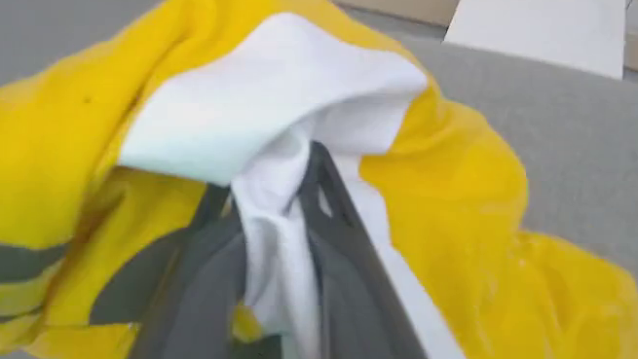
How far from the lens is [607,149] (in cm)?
28.5

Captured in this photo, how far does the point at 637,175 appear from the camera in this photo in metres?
0.27

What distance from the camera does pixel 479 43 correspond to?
653mm

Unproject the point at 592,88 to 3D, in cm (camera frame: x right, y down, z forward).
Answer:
(17.4, -5.9, 31.8)

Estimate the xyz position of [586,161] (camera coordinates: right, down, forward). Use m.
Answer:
(0.146, -0.011, 0.278)

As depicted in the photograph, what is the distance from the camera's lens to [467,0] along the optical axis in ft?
2.33

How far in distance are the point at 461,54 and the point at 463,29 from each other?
1.215 ft

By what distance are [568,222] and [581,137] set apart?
0.210ft

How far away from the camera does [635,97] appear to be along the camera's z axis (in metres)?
0.31

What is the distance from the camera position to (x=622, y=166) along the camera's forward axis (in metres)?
0.28

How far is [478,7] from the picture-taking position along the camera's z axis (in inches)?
27.83

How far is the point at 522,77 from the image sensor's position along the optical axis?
1.066 ft
